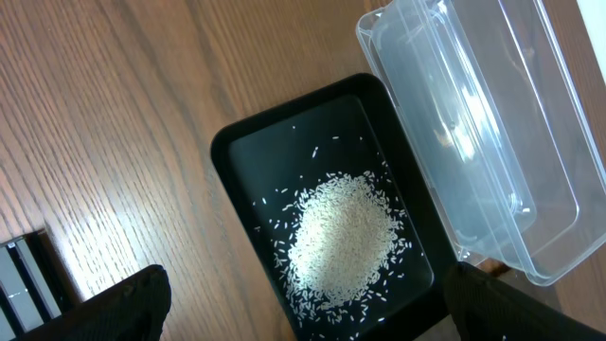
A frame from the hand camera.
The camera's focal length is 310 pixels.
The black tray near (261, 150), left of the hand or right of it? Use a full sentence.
To bring the tool in line with the black tray, nudge it left.
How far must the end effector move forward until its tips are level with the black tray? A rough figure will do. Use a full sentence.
The axial distance from the jaws to the black tray is 22 cm.
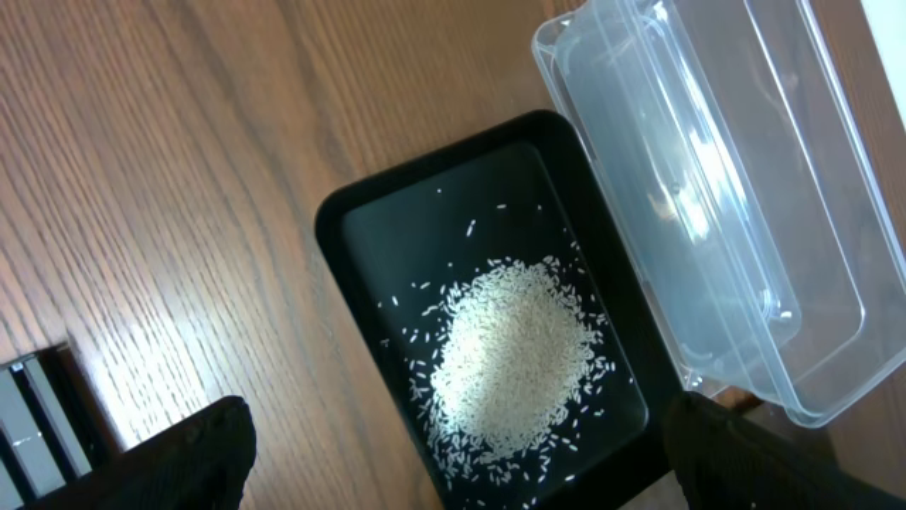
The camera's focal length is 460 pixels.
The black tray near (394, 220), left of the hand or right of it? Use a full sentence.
To bring the tool in line with the black tray, nudge it left.
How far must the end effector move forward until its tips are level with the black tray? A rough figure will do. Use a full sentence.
The axial distance from the jaws to the black tray is 22 cm.
